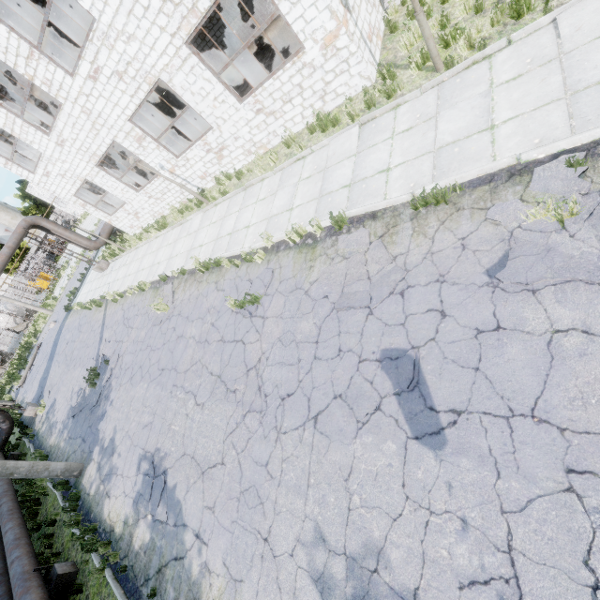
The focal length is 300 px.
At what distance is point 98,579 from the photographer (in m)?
7.31

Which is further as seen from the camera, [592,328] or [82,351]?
[82,351]

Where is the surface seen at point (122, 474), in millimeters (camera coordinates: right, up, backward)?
(-5334, -5250, -9008)

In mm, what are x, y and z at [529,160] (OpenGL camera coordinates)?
(3590, 2181, -4699)

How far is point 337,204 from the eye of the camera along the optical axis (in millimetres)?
7410

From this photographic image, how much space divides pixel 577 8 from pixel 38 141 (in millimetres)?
18909

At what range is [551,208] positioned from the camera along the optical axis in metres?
4.11

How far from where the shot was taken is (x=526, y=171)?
4680 mm

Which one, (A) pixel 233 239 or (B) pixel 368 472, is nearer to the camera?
(B) pixel 368 472

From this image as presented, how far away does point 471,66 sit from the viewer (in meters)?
6.34

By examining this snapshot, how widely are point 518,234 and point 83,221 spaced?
195 ft

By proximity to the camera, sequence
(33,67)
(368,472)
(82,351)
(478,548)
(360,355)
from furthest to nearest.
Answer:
(82,351)
(33,67)
(360,355)
(368,472)
(478,548)

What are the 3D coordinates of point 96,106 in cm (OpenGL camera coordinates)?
(-766, 727, -1127)

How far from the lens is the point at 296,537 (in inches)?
187

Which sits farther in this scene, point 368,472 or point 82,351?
point 82,351

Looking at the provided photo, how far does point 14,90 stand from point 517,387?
26.1 m

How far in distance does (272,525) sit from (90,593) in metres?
6.65

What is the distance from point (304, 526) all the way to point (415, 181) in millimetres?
6532

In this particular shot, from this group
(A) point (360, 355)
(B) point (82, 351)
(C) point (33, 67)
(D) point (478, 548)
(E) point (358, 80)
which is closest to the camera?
(D) point (478, 548)

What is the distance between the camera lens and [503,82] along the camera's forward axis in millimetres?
5629

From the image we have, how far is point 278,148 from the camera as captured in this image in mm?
10969

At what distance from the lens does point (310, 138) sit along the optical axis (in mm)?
9688

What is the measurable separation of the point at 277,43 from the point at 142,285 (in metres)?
13.7
